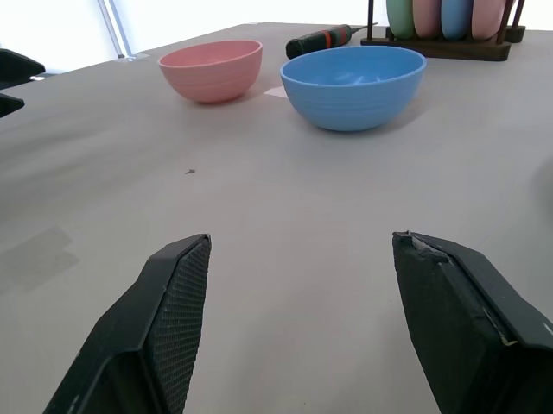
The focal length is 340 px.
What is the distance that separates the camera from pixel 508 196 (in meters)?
0.23

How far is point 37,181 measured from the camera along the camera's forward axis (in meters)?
0.32

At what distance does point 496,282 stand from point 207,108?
1.334 ft

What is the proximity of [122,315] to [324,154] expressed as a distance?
254mm

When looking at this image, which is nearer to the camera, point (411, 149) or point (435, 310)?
point (435, 310)

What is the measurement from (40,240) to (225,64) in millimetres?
249

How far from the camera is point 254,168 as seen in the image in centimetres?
29.1

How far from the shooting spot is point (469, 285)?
67mm

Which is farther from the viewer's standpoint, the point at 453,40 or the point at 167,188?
the point at 453,40

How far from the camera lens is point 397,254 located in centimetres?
9.8

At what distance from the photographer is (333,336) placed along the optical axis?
0.14 m

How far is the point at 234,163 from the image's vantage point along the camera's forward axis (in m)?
0.30

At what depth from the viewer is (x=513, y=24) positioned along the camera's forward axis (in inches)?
18.45

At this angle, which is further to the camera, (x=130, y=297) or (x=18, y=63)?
(x=18, y=63)

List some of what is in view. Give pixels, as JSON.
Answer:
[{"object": "blue bowl", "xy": [354, 85]}]

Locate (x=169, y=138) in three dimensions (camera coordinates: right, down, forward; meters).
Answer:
(-0.110, -0.073, 0.365)

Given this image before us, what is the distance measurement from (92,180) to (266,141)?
165 millimetres

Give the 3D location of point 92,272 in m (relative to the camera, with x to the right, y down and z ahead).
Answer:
(-0.113, 0.041, 0.214)
